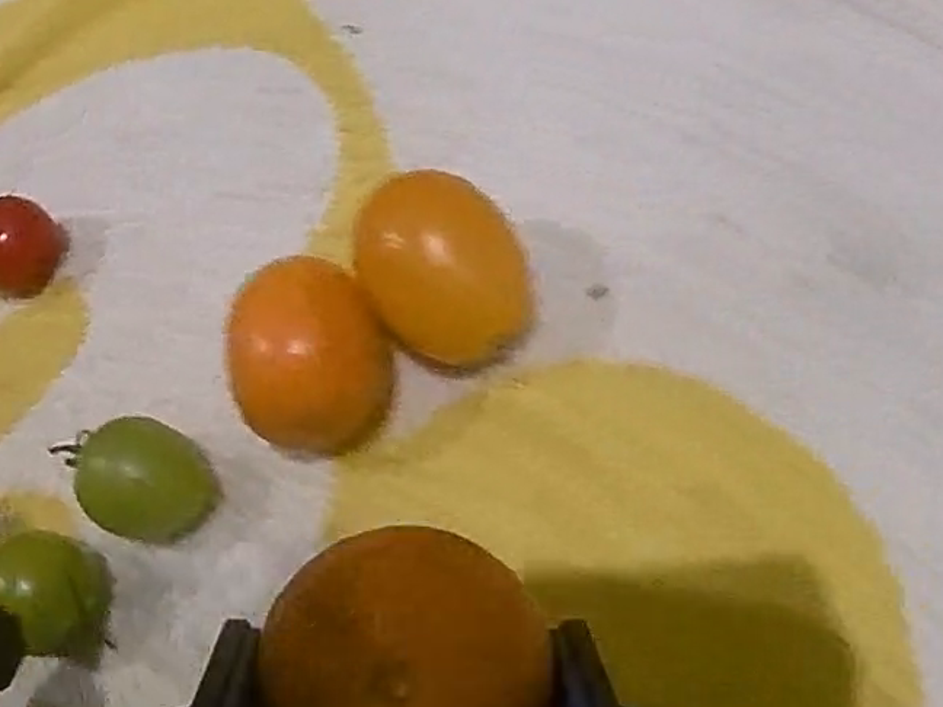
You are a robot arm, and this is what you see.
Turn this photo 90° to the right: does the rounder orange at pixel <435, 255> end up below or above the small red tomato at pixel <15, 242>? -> below
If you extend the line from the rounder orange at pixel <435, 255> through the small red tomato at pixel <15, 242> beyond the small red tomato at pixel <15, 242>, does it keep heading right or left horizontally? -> left
